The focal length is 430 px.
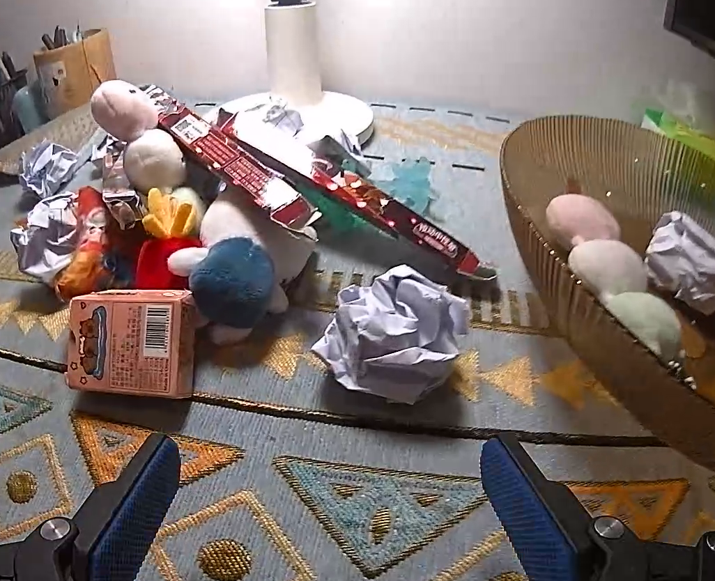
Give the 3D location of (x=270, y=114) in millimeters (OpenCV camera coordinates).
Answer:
(-54, -113, 255)

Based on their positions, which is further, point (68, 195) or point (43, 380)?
point (68, 195)

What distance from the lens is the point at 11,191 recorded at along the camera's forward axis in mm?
321

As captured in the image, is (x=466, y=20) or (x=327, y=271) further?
(x=466, y=20)

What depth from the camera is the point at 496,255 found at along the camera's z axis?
0.25 meters

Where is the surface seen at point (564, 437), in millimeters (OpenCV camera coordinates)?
(90, 61, 162)

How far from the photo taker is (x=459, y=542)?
0.13 meters

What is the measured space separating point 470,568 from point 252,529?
3.11 inches

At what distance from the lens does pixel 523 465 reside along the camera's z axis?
0.306 feet

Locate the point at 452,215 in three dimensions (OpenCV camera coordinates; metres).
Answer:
(0.063, -0.050, 0.278)

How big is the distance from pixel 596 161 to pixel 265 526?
29.3 centimetres

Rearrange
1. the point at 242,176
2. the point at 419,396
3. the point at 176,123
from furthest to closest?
the point at 176,123 > the point at 242,176 > the point at 419,396

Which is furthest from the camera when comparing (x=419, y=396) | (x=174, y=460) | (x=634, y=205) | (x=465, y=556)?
(x=634, y=205)

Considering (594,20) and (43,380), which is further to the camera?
(594,20)

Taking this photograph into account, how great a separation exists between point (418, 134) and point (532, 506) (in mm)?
350

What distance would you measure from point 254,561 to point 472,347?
0.437 ft

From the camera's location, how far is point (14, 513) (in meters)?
0.12

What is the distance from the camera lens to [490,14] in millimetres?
356

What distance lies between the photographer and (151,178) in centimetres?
20.1

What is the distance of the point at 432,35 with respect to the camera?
383 millimetres

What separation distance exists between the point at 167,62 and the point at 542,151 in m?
0.42

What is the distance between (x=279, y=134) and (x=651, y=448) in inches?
10.23

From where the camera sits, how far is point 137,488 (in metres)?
0.08
